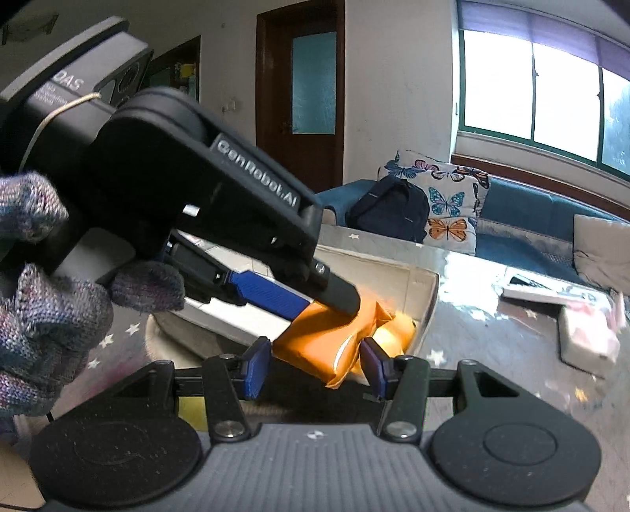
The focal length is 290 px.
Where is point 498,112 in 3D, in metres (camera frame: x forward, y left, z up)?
(1.818, -1.515, 1.372)

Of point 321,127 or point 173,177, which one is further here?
point 321,127

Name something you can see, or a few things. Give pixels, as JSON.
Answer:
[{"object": "grey knitted glove", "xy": [42, 299]}]

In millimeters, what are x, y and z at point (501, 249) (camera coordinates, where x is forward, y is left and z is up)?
(1410, -1030, 152)

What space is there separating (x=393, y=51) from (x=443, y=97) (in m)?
0.495

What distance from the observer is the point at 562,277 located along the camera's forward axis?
1153 millimetres

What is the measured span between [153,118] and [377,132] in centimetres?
211.6

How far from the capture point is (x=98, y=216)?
87mm

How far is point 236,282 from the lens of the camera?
0.173 m

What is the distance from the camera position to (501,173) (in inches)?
68.06

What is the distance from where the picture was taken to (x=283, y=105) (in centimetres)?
235.0

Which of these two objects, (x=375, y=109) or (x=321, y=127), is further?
(x=321, y=127)

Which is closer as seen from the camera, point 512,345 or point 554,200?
point 512,345

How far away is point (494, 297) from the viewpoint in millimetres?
412

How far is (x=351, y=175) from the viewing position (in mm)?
2105

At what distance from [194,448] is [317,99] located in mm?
2735

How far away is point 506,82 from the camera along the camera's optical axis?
1.641 metres

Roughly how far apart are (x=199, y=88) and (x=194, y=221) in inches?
128.92
